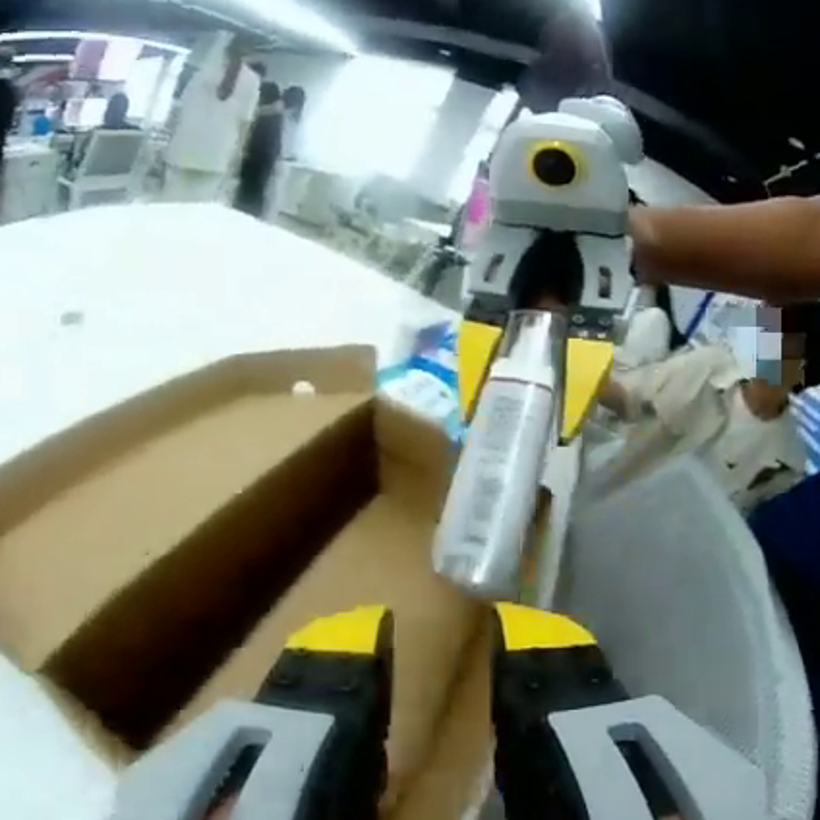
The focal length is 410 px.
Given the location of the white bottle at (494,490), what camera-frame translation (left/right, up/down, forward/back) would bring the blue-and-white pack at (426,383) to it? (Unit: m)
right: 0.036; down: 0.073; back: 0.344
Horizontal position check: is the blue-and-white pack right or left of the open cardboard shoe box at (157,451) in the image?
right
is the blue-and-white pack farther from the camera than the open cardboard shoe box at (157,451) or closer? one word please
farther
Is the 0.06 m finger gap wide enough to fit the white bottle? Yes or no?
Yes
